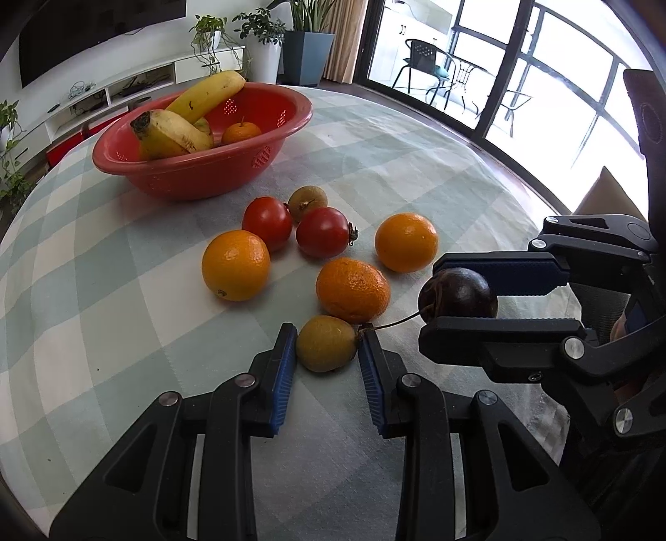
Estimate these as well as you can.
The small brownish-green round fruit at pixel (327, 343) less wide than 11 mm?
No
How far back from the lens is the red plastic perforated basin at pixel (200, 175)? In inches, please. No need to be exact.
About 6 in
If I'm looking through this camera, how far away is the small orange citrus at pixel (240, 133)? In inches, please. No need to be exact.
About 8 in
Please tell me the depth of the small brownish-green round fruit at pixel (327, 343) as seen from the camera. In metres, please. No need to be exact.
About 0.10 m
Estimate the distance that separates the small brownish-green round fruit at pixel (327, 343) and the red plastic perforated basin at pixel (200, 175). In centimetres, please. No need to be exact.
About 13 cm
